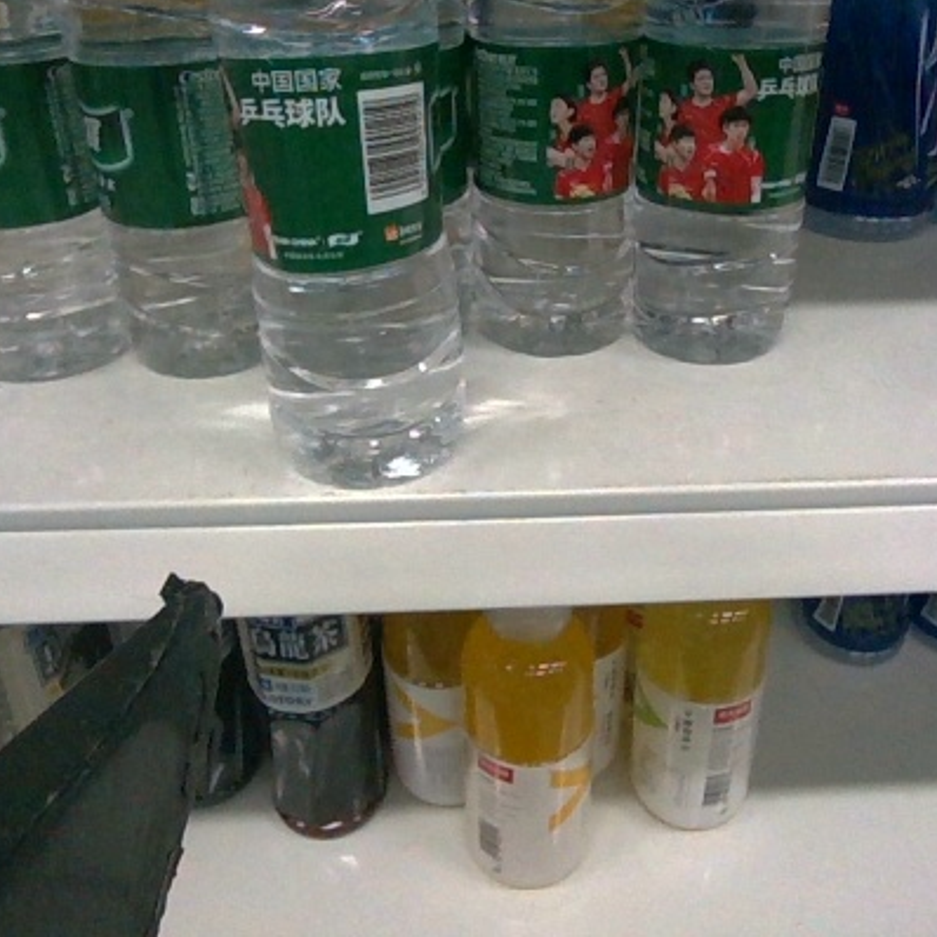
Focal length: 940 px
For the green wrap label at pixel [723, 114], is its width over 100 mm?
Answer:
no
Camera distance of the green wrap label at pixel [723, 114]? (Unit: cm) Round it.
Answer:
31
